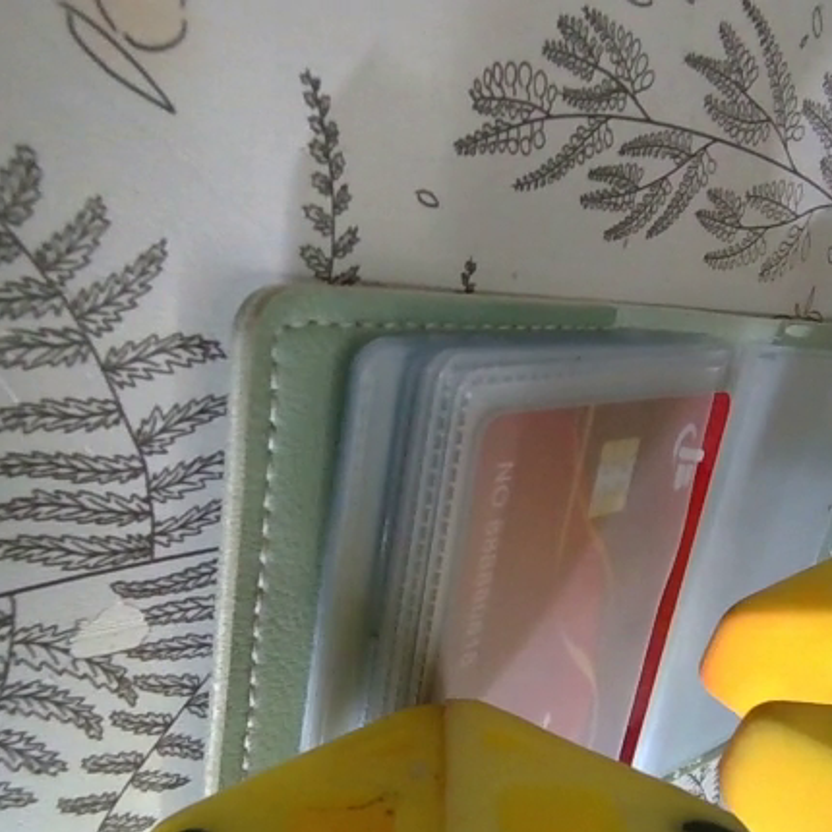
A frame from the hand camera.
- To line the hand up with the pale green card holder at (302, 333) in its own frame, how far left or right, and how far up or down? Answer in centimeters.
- Left by 1.5 centimeters / up by 5.0 centimeters.
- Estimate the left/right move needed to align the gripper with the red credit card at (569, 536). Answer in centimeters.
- Right by 1.7 centimeters.
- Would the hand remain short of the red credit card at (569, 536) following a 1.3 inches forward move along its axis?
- No.
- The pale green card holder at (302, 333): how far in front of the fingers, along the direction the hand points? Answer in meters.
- 0.005 meters.
